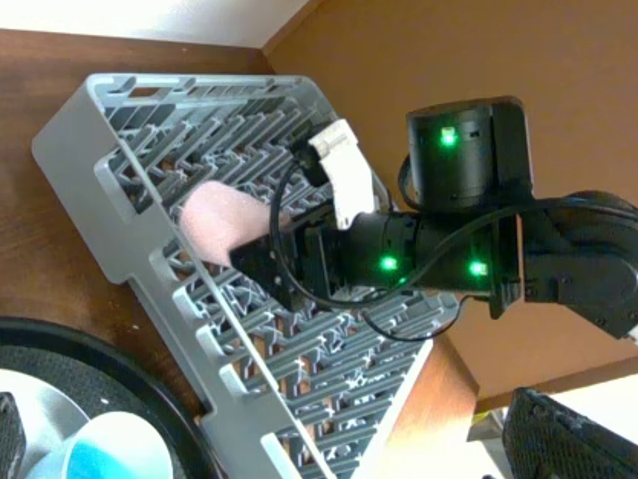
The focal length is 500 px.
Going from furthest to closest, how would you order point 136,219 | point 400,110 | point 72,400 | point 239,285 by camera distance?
1. point 400,110
2. point 239,285
3. point 136,219
4. point 72,400

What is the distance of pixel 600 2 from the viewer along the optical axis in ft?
2.452

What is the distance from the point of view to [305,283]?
0.374m

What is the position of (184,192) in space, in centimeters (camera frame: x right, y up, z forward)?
(-15.4, 5.4, 55.5)

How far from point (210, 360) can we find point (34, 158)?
264 mm

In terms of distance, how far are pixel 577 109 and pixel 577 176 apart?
3.93 inches

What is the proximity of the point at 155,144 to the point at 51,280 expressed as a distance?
0.740ft

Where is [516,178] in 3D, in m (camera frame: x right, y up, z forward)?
(0.117, 0.037, 0.310)

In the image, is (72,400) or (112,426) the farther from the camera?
(72,400)

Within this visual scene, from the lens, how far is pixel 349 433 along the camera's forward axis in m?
0.574

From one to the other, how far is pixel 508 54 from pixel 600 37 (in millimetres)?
120

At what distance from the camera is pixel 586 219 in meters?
0.296

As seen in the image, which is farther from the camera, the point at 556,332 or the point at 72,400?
the point at 556,332

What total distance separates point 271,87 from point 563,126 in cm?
44.5

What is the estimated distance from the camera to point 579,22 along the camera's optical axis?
2.497 feet

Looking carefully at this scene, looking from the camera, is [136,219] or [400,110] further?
[400,110]

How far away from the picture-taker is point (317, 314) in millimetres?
671

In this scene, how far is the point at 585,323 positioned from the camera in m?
0.869

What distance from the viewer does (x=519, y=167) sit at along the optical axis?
30.7 cm

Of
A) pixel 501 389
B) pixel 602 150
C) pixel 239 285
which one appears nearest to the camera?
pixel 239 285

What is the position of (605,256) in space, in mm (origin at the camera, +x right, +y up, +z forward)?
(155, -9, 286)

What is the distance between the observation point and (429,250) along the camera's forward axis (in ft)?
1.099

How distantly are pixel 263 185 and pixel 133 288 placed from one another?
0.982 feet
